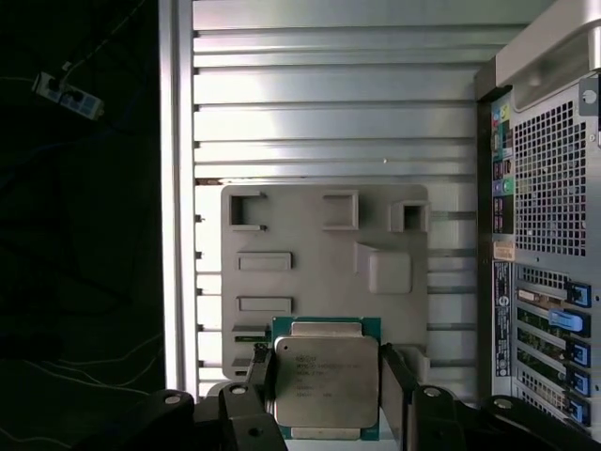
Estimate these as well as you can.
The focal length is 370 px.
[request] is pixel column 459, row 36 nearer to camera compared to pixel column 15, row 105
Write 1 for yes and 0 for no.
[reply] 1
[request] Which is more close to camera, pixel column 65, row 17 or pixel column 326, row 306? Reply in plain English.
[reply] Comparing how far pixel column 65, row 17 and pixel column 326, row 306 are from the camera, the nearer is pixel column 326, row 306.
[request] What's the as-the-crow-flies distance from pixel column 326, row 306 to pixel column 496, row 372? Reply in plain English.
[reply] The Euclidean distance from pixel column 326, row 306 to pixel column 496, row 372 measures 187 mm.
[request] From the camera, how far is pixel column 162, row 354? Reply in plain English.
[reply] The camera sees pixel column 162, row 354 at a depth of 1251 mm.
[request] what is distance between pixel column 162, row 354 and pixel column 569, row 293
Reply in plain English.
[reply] Going straight from pixel column 162, row 354 to pixel column 569, row 293 covers 1240 mm.
